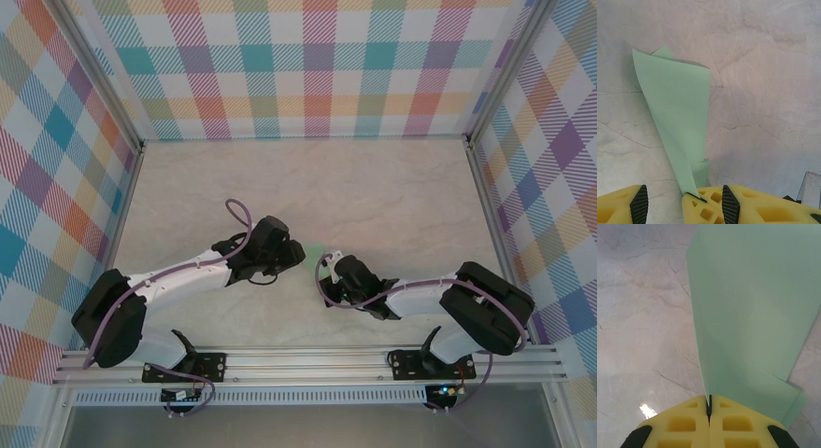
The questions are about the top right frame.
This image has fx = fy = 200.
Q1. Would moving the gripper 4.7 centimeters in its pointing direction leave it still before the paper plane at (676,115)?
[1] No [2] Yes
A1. 2

